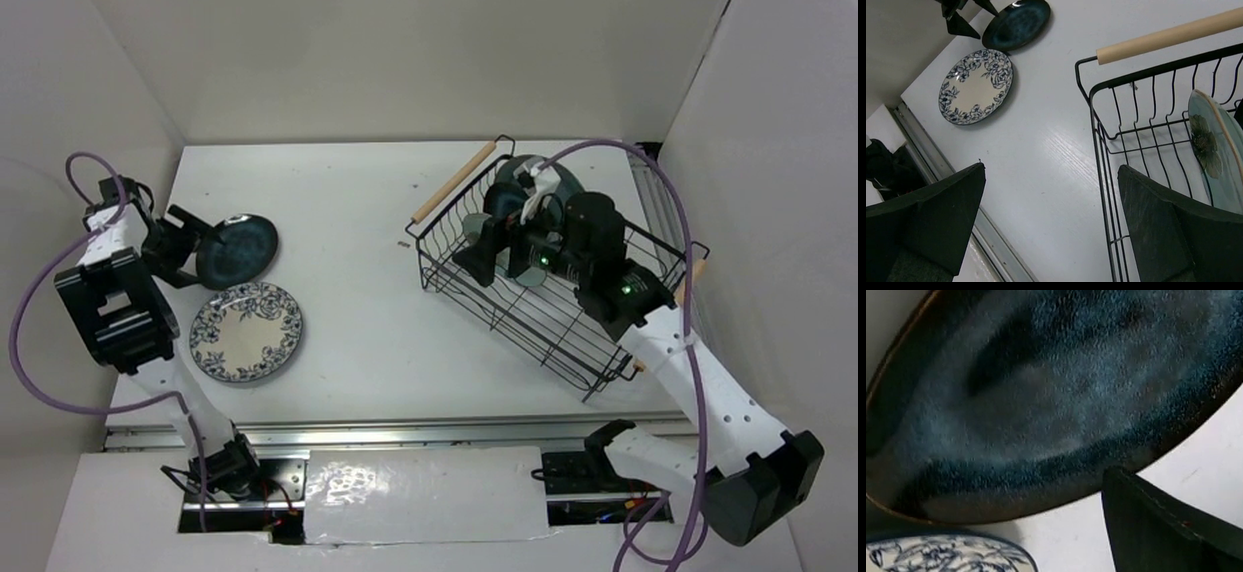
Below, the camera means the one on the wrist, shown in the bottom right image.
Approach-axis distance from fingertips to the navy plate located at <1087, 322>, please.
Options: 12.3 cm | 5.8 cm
5.8 cm
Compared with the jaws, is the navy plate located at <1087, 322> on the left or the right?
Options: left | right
right
